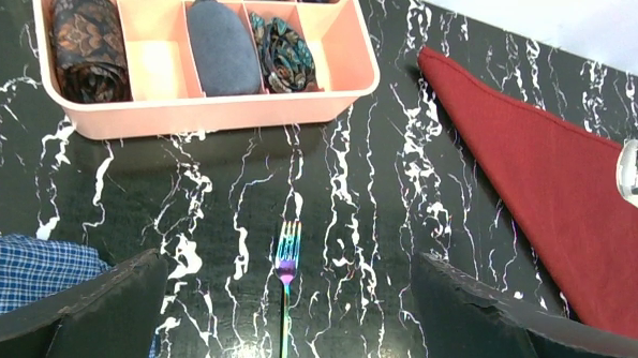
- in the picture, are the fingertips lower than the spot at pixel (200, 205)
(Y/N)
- Y
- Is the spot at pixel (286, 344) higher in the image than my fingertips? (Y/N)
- N
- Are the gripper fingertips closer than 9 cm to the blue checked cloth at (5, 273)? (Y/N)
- N
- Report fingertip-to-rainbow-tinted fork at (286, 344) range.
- 28.7 cm
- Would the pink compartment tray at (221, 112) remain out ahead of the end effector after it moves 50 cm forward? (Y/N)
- N
